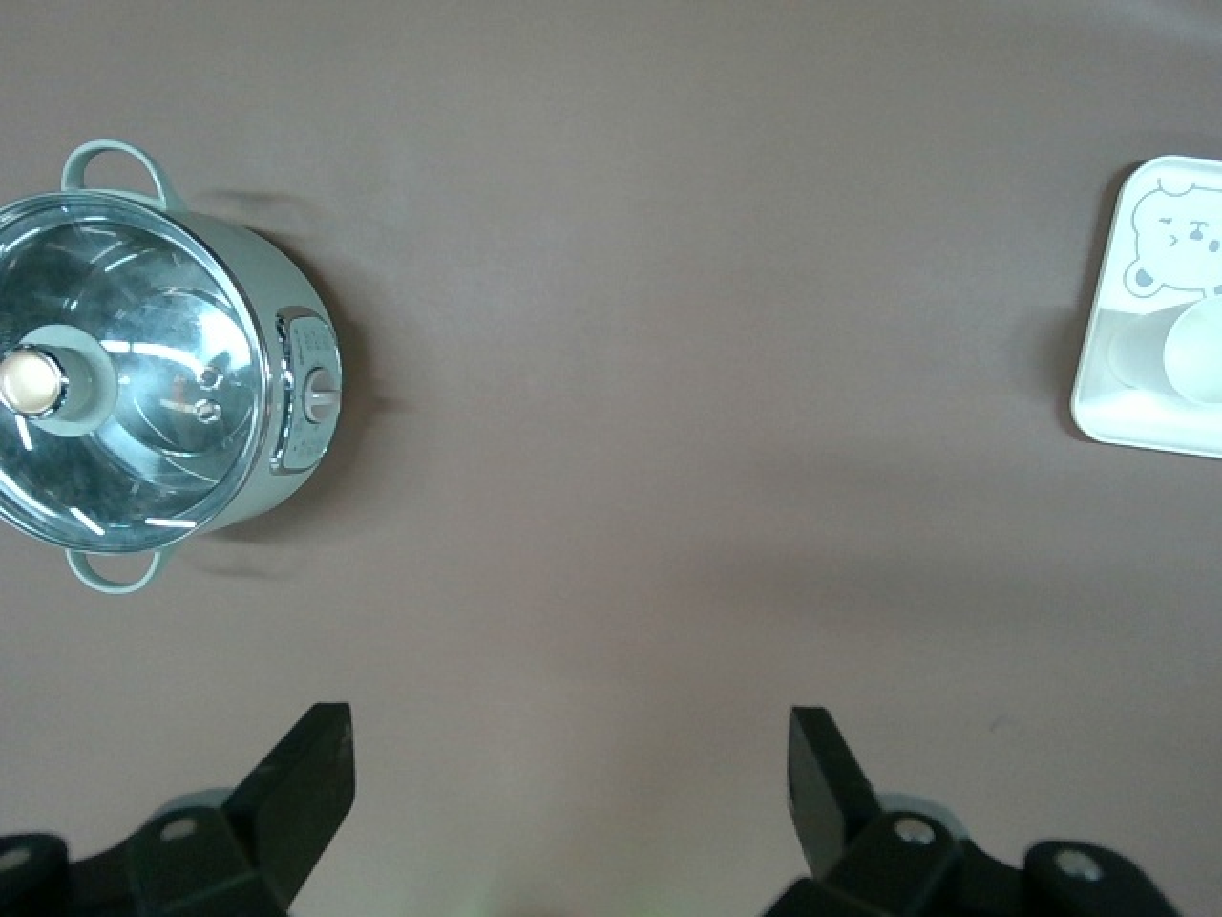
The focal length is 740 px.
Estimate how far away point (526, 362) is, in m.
0.613
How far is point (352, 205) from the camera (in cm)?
59.9
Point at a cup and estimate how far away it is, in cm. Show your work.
Position in the image: (1188, 354)
Edges: (1164, 308), (1164, 396)
Span in pixels = 396 − 308 = 88 px
Physical span ≈ 6.4 cm
Distance = focal length × physical span ÷ span in pixels = 740 × 6.4 ÷ 88 = 53.8 cm
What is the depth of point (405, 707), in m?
0.665
